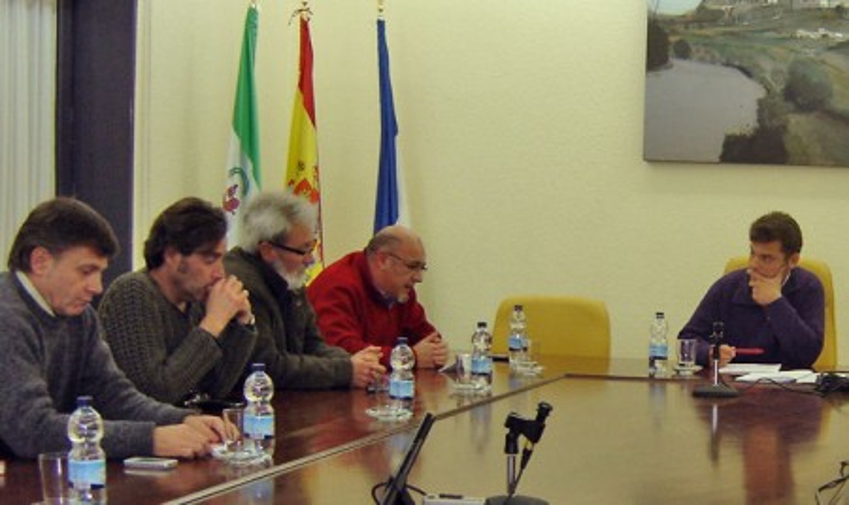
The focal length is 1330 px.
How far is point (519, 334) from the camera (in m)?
4.881
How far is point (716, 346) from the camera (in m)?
4.168
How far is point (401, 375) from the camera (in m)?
3.599
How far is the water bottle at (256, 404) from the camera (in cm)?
287.7
